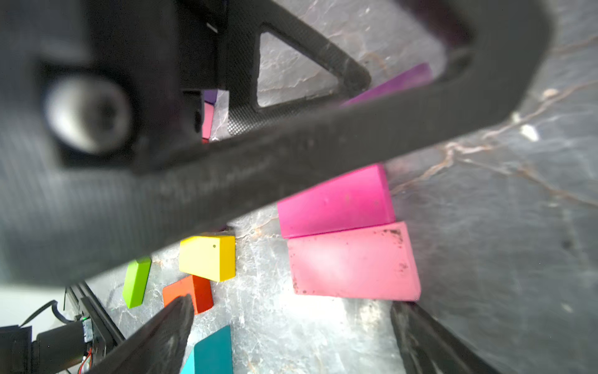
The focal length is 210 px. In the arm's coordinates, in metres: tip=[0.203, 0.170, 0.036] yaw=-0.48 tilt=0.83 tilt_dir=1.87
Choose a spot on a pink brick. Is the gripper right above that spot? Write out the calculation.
Pink brick: at (353, 259)
Where the gripper would land: (312, 294)
Error right in the image ≈ 0.022 m
Error up in the image ≈ 0.020 m
Image right, in the arm's axes = (cos(yaw), sin(yaw)) = (cos(-0.48), sin(-0.48)) = (0.887, -0.462)
Image up, in the arm's axes = (-sin(yaw), cos(yaw)) = (0.462, 0.887)
Move = error right × image right + error up × image up = 0.022 × (0.887, -0.462) + 0.020 × (0.462, 0.887) = (0.029, 0.008) m
Target = tip + move = (0.203, 0.170) + (0.029, 0.008) = (0.232, 0.178) m
Length of the move = √(0.029² + 0.008²) = 0.030 m
Lined up (within 0.02 m)? 0.030 ≥ 0.02, so no
